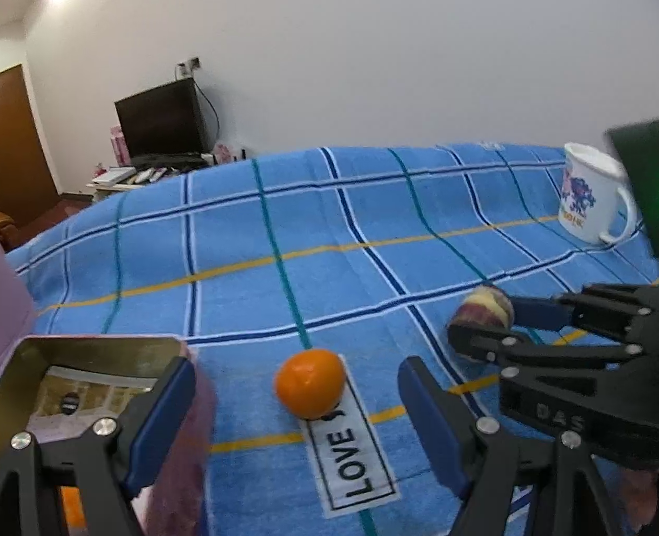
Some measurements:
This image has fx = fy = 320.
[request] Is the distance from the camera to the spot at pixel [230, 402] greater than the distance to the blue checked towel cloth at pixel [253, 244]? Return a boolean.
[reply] false
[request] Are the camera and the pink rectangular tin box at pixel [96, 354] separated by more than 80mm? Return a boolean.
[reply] true
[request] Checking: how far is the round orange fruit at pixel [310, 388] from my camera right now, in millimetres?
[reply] 149mm
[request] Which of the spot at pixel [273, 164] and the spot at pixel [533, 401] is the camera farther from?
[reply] the spot at pixel [273, 164]
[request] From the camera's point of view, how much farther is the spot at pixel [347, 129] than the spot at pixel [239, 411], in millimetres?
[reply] 1159mm
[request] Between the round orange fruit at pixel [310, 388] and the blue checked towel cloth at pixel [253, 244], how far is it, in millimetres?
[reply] 168mm
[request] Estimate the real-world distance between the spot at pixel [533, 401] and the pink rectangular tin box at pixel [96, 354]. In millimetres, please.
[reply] 231mm
